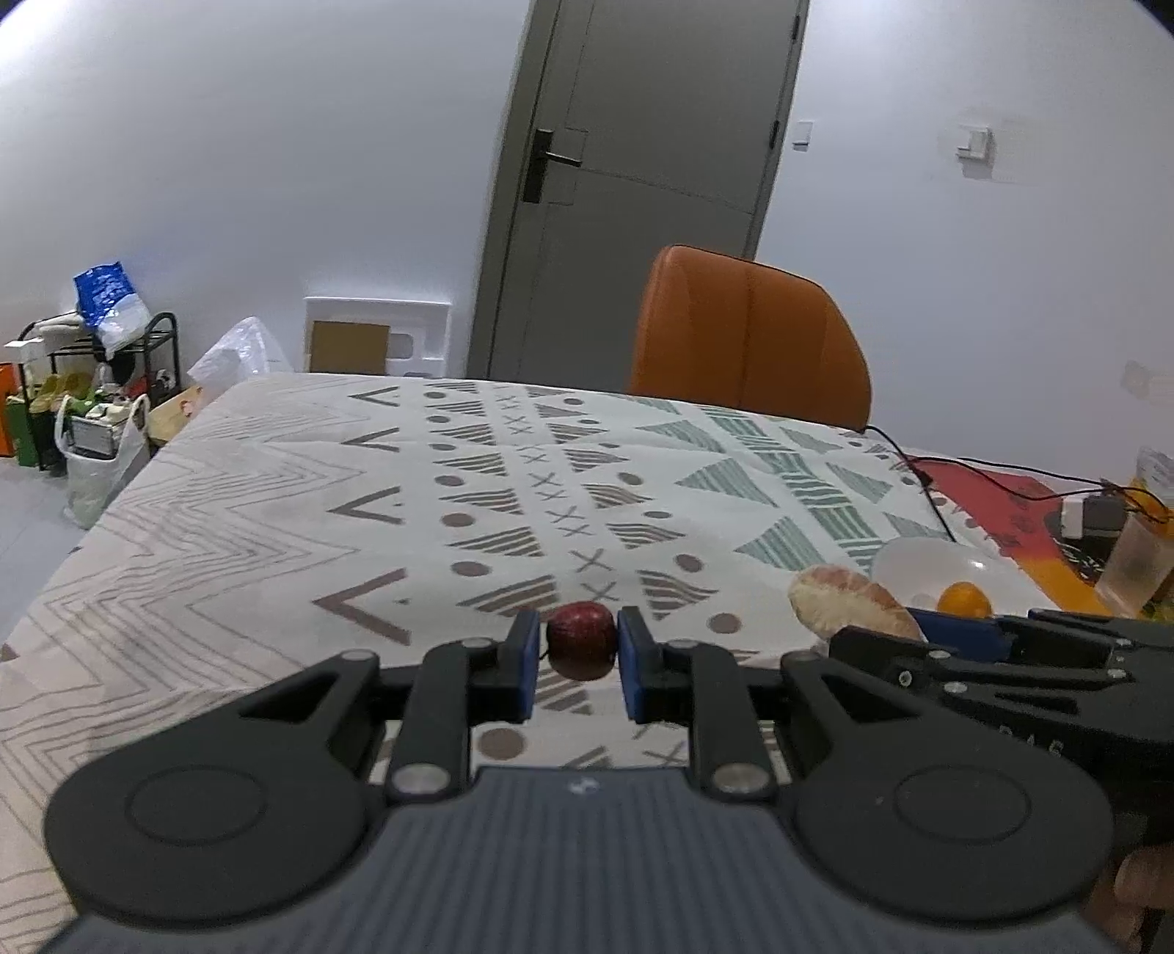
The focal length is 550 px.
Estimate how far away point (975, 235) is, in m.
0.841
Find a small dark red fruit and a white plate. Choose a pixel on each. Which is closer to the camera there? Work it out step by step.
Small dark red fruit: at (580, 630), depth ≈ 13.4 cm
White plate: at (915, 568), depth ≈ 30.1 cm
Compare the depths: 13.4 < 30.1
Closer: small dark red fruit
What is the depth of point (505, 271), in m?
1.549
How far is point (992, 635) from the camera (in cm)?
16.1
